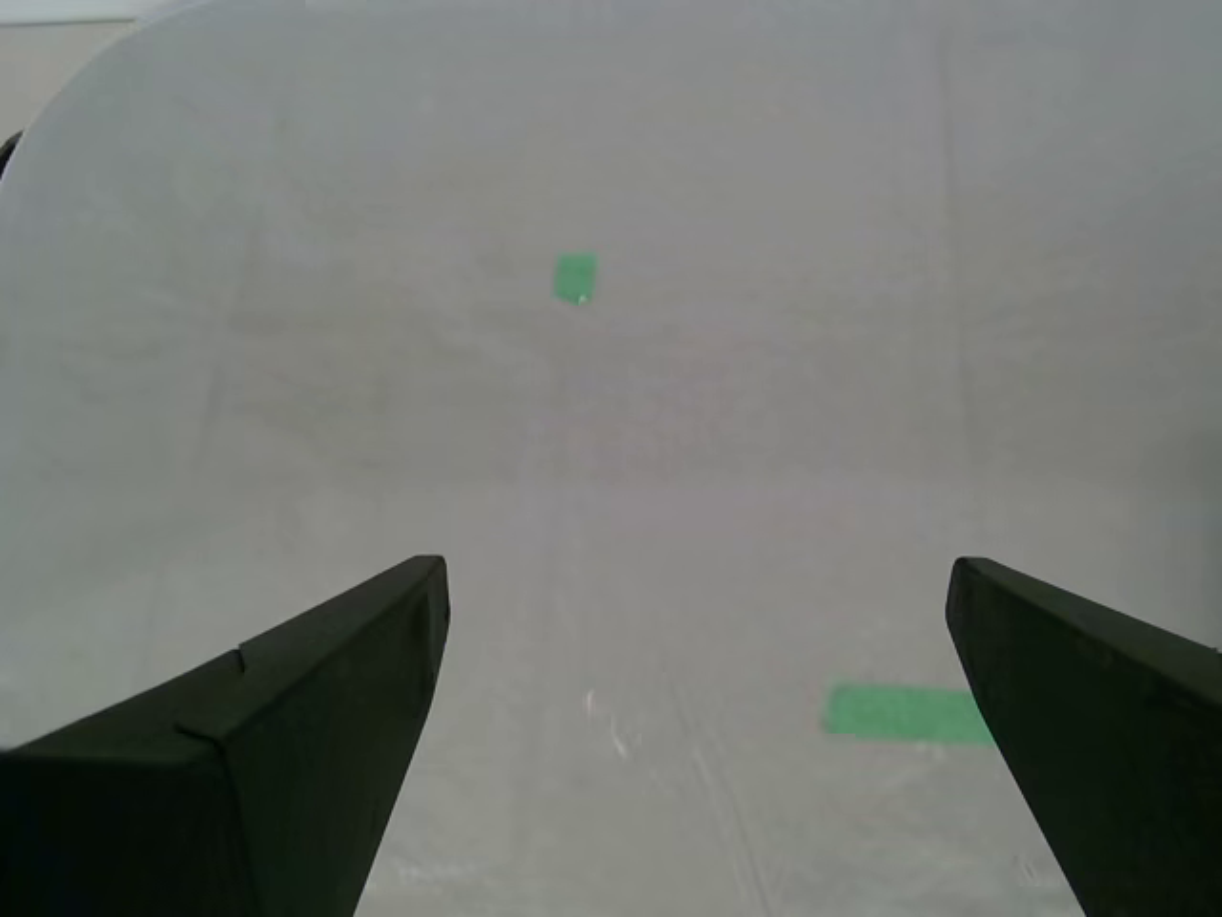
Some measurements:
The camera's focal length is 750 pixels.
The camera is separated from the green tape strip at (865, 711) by 0.276 metres.
